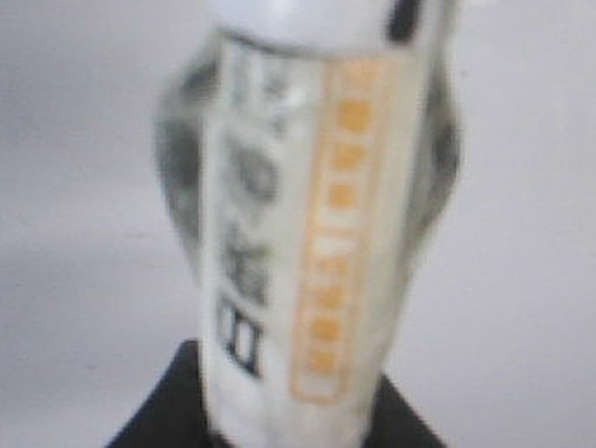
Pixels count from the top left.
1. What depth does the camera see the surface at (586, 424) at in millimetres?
311mm
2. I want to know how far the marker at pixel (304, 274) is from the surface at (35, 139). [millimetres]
114mm
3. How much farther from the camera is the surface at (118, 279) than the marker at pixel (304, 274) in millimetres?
133mm
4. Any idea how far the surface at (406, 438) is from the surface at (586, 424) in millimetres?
241mm
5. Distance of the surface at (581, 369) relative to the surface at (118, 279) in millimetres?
162mm
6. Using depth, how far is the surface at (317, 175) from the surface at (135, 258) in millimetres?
139mm
